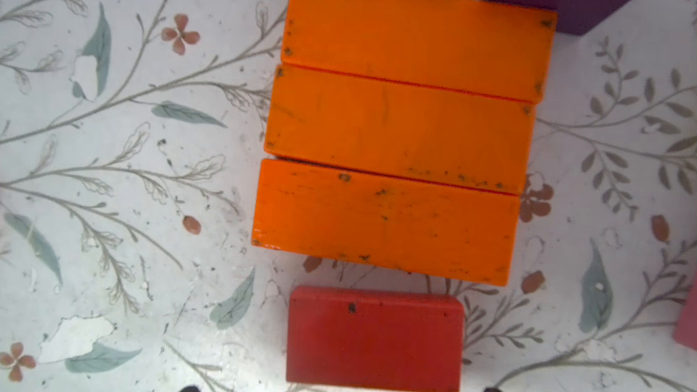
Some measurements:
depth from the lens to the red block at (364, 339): 4.7 inches
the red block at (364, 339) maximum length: 2.3 inches
